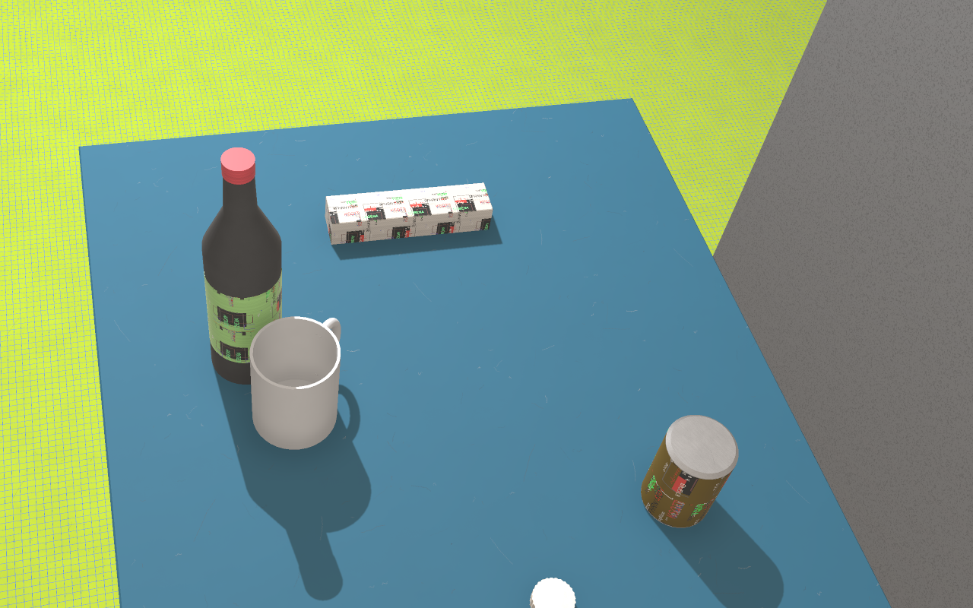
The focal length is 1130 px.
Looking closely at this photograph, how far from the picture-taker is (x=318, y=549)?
1114mm

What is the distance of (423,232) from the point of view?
1.38 metres

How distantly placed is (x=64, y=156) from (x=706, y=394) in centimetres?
145.6

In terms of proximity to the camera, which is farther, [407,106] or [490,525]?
[407,106]

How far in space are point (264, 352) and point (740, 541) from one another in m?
0.53

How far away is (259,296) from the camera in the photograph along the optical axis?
1.11 m

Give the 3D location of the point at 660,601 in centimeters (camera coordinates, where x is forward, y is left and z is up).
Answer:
(113.0, -17.4, -29.6)

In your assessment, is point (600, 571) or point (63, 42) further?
point (63, 42)

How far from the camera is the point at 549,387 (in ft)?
4.18

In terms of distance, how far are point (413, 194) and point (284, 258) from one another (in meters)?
0.17

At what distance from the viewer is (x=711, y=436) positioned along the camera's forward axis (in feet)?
3.70

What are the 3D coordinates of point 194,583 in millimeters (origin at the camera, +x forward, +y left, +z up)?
(1076, 277, -265)

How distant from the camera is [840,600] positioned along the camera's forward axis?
45.58 inches

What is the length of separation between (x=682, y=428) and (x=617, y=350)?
8.14 inches

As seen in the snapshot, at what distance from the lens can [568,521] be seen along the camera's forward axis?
1171mm

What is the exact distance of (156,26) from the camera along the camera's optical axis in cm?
247.5

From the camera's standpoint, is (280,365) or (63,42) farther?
(63,42)
